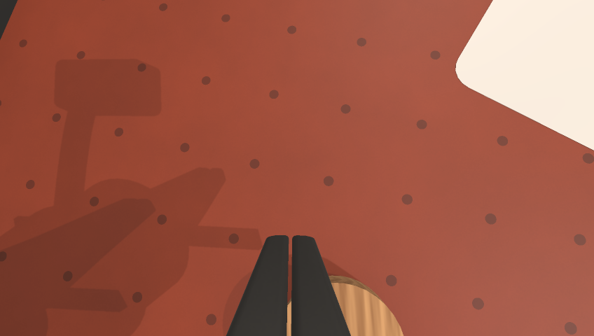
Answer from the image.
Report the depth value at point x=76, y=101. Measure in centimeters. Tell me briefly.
Close to 21.8 centimetres.
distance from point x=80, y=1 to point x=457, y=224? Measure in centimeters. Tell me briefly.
Roughly 28.1 centimetres.
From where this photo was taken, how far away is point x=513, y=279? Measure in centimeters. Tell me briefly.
Around 17.5 centimetres.
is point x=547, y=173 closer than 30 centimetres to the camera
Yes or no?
Yes.
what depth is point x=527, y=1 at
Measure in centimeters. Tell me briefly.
About 20.4 centimetres from the camera.
